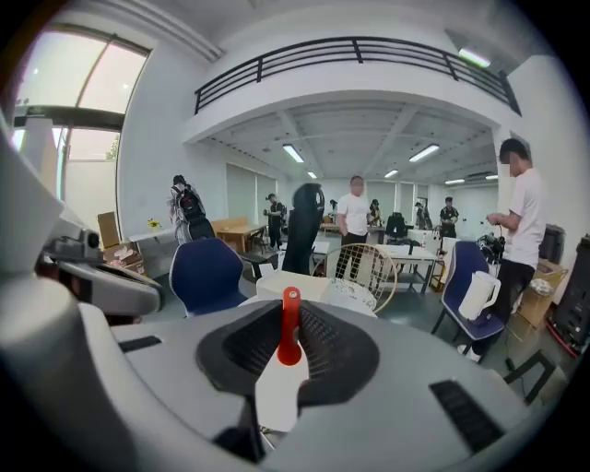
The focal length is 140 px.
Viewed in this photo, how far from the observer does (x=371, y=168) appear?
425.0 centimetres

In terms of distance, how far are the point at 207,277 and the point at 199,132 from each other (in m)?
2.544

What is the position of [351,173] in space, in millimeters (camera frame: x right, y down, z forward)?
(2426, -2502, 5297)

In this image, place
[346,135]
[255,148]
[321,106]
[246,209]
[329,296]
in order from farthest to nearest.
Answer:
1. [246,209]
2. [255,148]
3. [346,135]
4. [321,106]
5. [329,296]

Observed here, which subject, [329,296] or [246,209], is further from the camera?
[246,209]

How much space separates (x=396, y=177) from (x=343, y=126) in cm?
405.4

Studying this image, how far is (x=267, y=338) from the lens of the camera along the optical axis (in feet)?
0.277

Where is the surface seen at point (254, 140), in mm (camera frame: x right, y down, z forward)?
(-935, -2269, 2961)

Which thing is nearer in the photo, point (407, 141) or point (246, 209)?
point (407, 141)

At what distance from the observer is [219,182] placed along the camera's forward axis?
3.168 meters

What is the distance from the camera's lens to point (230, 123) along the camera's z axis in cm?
174.5

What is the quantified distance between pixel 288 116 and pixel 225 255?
7.607ft

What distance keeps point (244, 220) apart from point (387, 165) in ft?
17.341

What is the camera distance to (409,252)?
132.9 centimetres

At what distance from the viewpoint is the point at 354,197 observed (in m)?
1.772

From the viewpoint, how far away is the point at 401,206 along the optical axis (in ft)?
16.046

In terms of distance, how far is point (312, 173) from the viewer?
16.474 feet
